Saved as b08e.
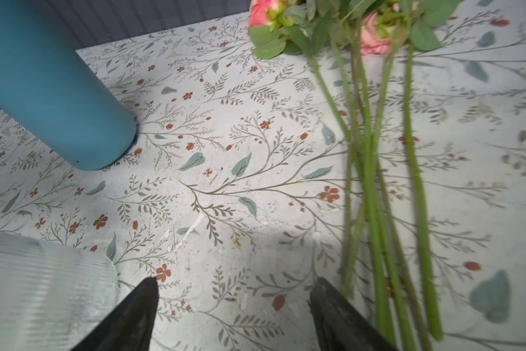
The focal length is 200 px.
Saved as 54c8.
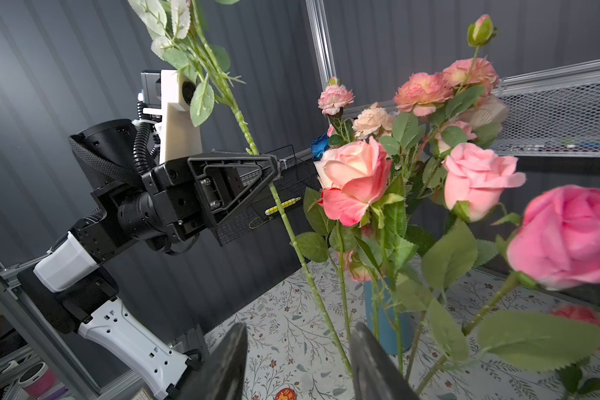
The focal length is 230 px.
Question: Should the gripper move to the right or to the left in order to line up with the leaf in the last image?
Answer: right

